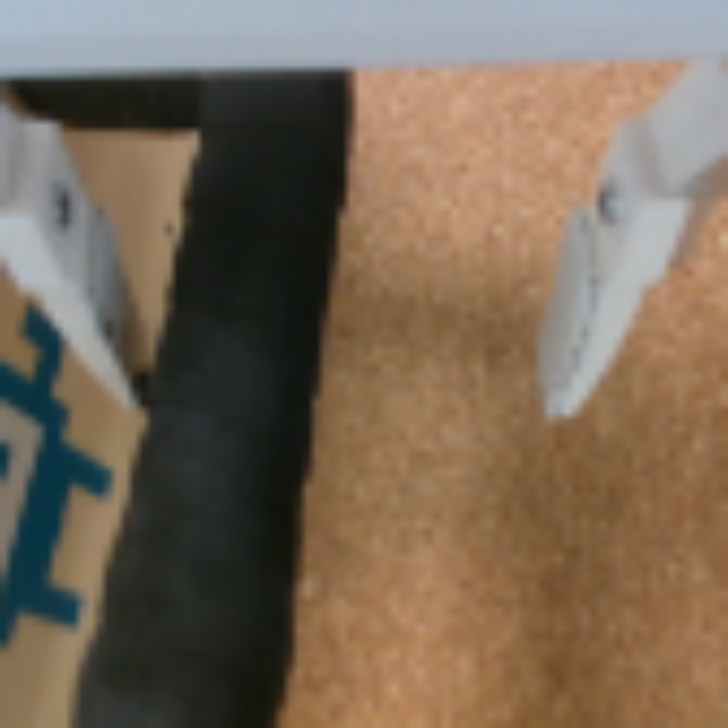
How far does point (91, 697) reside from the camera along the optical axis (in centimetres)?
13.2

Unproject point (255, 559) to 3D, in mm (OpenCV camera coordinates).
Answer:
(-18, 30, 140)

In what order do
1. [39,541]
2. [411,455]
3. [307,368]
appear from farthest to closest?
[411,455]
[39,541]
[307,368]

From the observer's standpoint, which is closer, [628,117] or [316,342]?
[316,342]

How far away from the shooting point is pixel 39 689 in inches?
8.44

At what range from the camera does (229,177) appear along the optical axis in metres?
0.17

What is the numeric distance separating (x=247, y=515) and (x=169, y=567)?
1.4 cm

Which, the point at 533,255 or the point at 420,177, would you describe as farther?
the point at 420,177

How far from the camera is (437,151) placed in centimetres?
35.8

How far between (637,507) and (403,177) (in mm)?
156

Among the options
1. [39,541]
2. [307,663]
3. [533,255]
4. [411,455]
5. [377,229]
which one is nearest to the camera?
[39,541]

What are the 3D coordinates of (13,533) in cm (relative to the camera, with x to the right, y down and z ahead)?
(-8.1, 3.8, 20.7)

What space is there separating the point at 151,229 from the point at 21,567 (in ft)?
0.35

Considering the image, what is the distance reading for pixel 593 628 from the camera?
27.0cm

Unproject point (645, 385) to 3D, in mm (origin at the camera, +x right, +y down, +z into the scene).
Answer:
(89, 7, 297)

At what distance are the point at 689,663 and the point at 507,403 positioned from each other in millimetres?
96

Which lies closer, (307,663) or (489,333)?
(307,663)

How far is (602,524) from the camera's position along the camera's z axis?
28.2 centimetres

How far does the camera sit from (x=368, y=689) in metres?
0.28

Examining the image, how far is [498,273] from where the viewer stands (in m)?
0.33

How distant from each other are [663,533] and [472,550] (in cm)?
5.8

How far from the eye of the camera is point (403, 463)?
1.005ft

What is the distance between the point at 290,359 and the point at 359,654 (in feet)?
0.52
